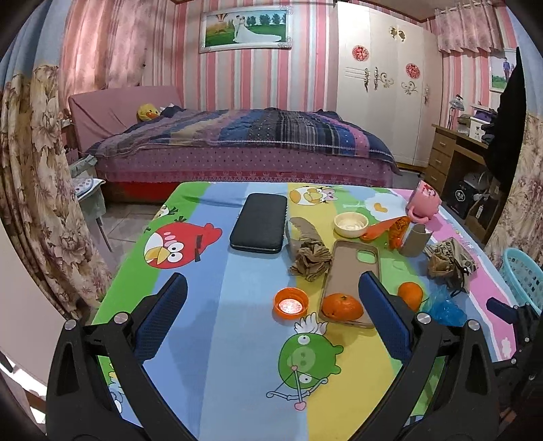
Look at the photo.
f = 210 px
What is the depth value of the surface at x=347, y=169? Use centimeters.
109.4 cm.
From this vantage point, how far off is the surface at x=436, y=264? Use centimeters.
22.8 cm.
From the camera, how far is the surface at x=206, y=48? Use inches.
87.1 in.
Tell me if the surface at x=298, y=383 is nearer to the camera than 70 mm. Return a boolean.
False
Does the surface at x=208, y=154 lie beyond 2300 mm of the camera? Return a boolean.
False
